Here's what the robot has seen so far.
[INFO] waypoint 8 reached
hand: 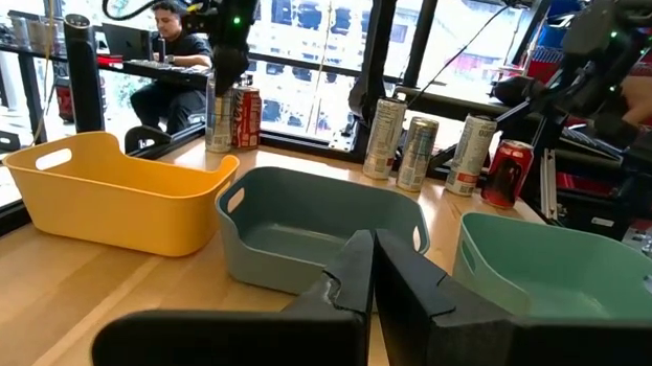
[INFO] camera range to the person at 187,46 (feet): 9
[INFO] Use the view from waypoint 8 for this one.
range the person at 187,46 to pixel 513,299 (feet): 10
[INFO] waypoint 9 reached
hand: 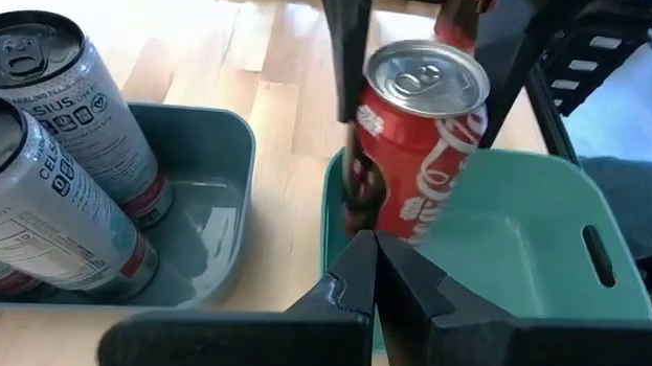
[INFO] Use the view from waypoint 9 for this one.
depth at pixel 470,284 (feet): 1
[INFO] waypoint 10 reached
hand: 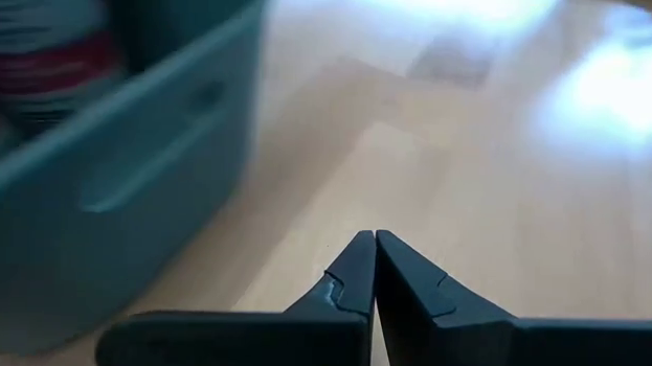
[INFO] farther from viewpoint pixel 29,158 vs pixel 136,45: pixel 136,45
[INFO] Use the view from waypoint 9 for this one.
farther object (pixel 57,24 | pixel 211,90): pixel 211,90
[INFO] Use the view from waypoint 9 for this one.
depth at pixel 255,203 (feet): 1
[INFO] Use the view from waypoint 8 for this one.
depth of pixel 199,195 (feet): 1
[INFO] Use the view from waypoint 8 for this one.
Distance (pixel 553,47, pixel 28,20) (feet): 10
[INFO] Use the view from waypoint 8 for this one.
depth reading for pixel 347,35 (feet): 10
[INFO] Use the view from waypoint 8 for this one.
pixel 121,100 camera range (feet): 10
